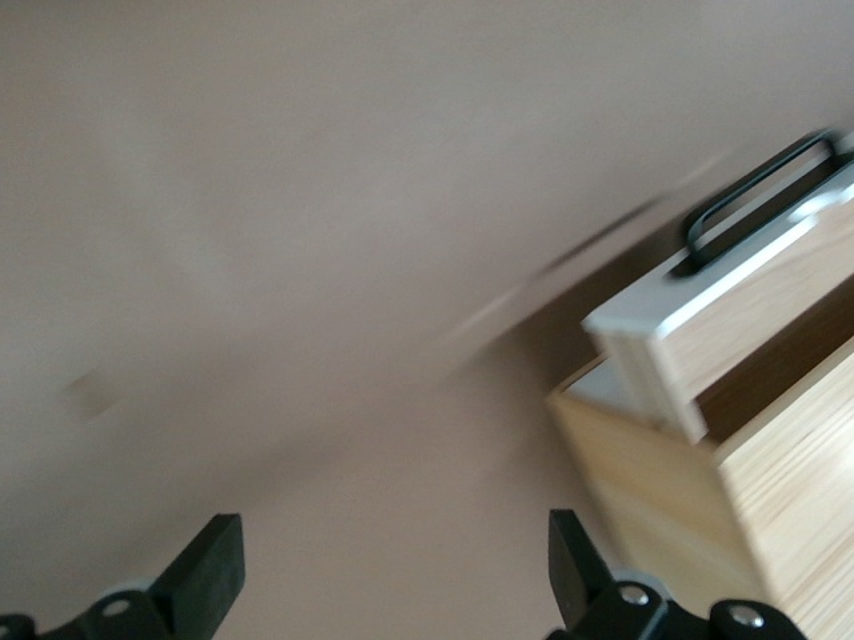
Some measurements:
the handle at (701, 256) ahead of fingertips along the gripper's axis (mm) ... 206
TCP lateral offset to the handle at (701, 256) (mm; use signs: + is right) ... 199
Cam view up-or-down from the gripper axis for the handle at (701, 256) ... up
